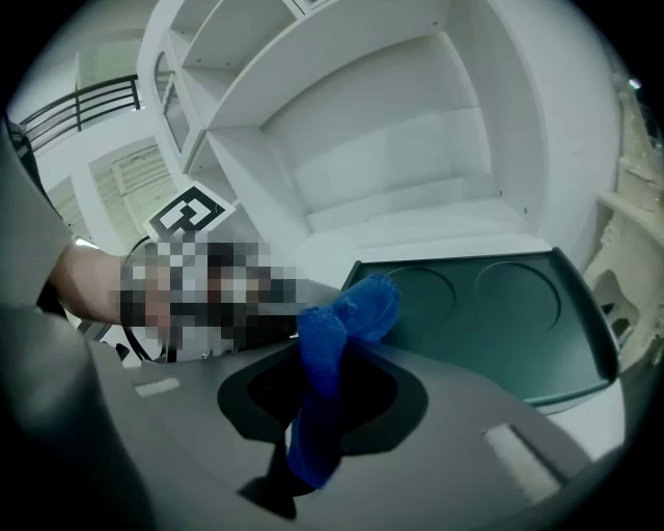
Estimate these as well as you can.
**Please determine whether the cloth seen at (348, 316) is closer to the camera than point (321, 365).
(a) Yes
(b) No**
b

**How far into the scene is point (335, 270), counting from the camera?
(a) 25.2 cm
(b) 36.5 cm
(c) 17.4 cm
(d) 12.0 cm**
b

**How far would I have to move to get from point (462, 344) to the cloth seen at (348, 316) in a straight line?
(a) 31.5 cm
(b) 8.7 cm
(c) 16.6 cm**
b

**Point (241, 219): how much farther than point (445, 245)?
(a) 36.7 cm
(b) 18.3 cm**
a

